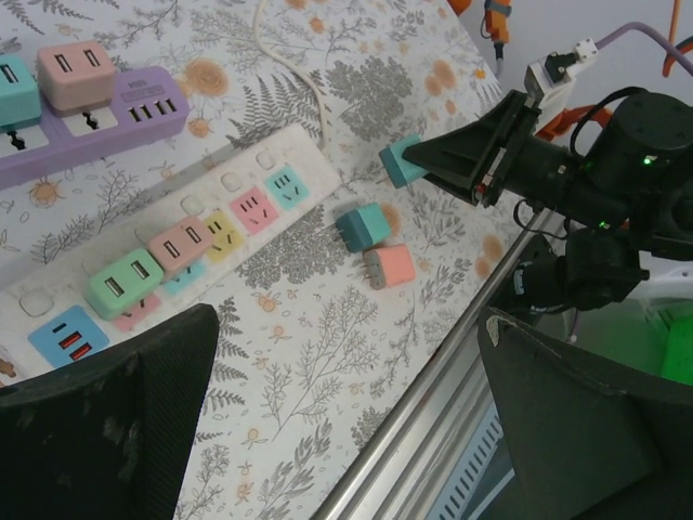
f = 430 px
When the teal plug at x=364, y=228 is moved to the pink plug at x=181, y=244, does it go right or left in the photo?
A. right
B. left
B.
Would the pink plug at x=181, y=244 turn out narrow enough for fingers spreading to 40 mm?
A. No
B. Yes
B.
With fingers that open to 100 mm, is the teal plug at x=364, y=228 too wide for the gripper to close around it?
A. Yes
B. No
B.
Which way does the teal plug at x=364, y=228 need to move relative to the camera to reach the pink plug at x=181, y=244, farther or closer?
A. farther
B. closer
B.
